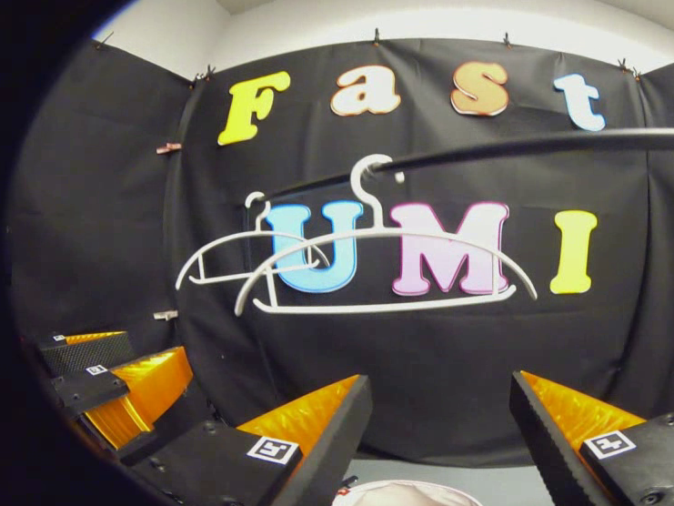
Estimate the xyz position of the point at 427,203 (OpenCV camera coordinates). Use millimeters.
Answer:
(271, -172, 839)

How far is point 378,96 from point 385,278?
0.687m

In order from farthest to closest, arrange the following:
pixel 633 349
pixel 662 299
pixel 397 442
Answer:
1. pixel 397 442
2. pixel 633 349
3. pixel 662 299

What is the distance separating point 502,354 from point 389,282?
480 millimetres

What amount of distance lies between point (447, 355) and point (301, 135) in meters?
0.972

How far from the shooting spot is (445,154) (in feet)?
0.757

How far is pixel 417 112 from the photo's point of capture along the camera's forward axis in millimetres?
819

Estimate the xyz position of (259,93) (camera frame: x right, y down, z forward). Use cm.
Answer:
(-35.5, -66.2, 93.5)

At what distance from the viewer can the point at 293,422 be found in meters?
0.106

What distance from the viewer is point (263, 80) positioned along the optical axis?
36.37 inches

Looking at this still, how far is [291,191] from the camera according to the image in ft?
1.563

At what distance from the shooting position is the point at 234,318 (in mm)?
964

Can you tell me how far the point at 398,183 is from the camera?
0.860 meters

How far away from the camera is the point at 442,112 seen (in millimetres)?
799

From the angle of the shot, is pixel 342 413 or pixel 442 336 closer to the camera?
pixel 342 413

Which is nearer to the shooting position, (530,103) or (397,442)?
(530,103)

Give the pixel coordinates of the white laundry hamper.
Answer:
(361, 504)

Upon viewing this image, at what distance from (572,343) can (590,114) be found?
0.992 m
